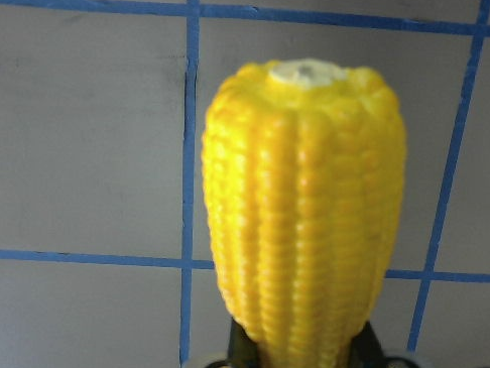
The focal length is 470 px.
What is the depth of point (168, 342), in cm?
48.9
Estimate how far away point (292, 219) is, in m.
0.113
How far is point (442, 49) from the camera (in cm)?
39.7
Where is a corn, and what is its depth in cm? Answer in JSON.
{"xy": [302, 154], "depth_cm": 10.6}
